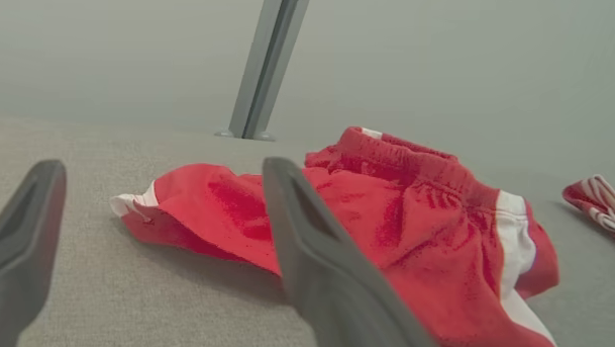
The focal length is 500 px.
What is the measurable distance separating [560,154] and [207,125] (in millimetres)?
709

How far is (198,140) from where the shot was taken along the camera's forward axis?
1.515 ft

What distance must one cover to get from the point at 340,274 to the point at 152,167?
0.327 m

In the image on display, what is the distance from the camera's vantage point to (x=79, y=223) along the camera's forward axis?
11.44 inches

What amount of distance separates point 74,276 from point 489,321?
21.5 cm

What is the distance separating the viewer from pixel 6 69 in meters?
0.598

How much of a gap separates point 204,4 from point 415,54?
0.372 m

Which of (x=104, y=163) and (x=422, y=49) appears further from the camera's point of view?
(x=422, y=49)

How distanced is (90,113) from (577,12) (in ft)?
2.699

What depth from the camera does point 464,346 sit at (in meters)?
0.296

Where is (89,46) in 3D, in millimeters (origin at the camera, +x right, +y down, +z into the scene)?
(-294, -172, 634)

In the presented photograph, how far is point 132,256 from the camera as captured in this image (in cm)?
28.2

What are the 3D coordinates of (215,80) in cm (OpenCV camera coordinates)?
(-13.6, -13.9, 75.4)

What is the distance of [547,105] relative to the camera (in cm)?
103.4

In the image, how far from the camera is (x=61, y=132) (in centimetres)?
39.0

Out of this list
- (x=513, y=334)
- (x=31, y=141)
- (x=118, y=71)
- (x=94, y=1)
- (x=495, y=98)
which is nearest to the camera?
(x=513, y=334)

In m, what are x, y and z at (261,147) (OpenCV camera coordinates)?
(-0.044, -0.024, 0.496)

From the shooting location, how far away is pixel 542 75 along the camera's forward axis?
99.2cm

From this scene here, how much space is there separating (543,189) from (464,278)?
37.8 centimetres

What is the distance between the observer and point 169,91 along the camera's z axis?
2.389 feet

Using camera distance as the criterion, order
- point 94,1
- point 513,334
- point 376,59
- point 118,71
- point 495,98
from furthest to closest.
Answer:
point 495,98 → point 376,59 → point 118,71 → point 94,1 → point 513,334

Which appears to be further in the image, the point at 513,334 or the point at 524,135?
the point at 524,135

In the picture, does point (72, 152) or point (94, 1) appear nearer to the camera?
point (72, 152)
